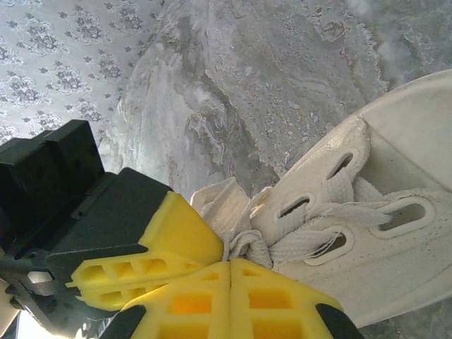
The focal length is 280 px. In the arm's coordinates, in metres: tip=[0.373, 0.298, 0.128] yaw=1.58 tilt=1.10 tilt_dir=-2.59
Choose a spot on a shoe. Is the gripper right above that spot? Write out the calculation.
Shoe: at (355, 222)
Going straight down, the gripper lands at: (297, 277)
Error right in the image ~ 0.027 m
Error up in the image ~ 0.020 m
Image right, in the arm's axes = (cos(yaw), sin(yaw)) = (cos(1.58), sin(1.58)) = (-0.009, 1.000)
Image up, in the arm's axes = (-sin(yaw), cos(yaw)) = (-1.000, -0.009)
Move = error right * image right + error up * image up = 0.027 * (-0.009, 1.000) + 0.020 * (-1.000, -0.009) = (-0.020, 0.027) m
Target = tip + move = (0.373, 0.298) + (-0.020, 0.027) = (0.353, 0.325) m
Distance to move = sqrt((-0.020)**2 + 0.027**2) = 0.034 m
Lined up (within 0.02 m)? 0.034 >= 0.02, so no
